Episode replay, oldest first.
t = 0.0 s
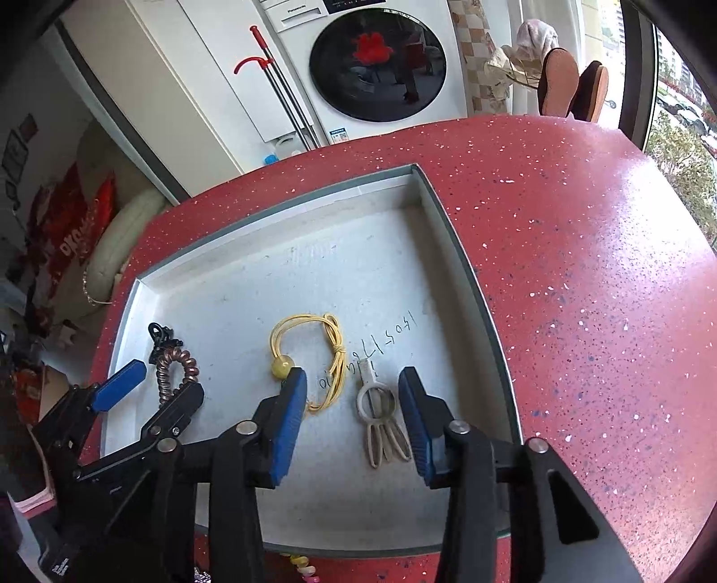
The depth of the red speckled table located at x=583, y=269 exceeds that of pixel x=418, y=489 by 2.3 centimetres.
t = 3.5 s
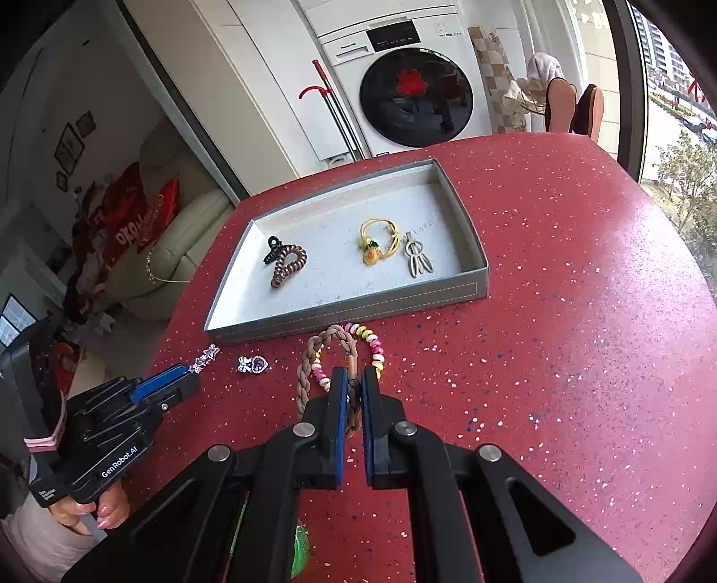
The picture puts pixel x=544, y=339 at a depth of 17.3 centimetres.
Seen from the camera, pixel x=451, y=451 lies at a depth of 6.5 centimetres.
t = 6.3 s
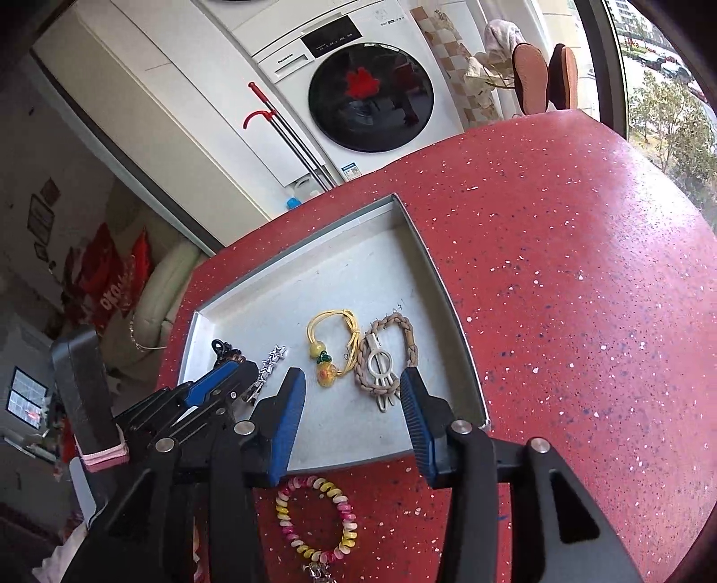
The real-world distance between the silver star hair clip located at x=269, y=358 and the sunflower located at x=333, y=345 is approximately 6.9 centimetres.
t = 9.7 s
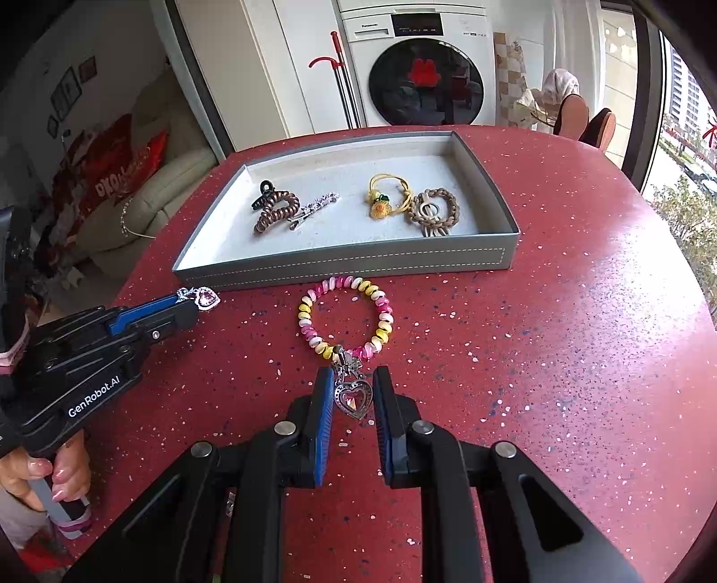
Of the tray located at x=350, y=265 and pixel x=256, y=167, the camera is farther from pixel x=256, y=167.
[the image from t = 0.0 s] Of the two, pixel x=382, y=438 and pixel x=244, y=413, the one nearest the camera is pixel x=382, y=438.
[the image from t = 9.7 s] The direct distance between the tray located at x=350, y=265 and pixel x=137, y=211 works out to 101.3 centimetres.
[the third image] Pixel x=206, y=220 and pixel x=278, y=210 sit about 31.3 centimetres from each other.
